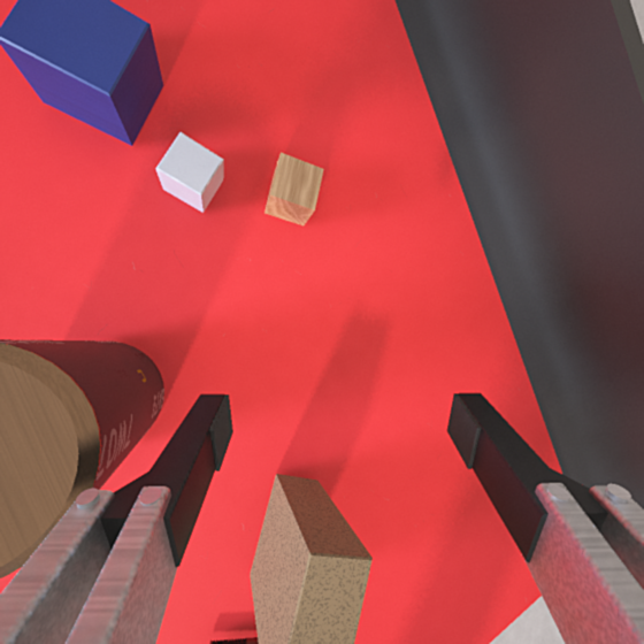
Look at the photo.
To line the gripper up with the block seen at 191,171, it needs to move 84 mm to the left.
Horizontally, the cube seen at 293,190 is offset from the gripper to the left.
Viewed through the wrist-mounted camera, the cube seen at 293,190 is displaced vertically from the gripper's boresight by 82 mm up.
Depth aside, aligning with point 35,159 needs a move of 178 mm to the left and 99 mm up.
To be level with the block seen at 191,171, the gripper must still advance 110 mm.
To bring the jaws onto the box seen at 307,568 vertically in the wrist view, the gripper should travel 71 mm down.
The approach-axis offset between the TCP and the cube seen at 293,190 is 123 mm.
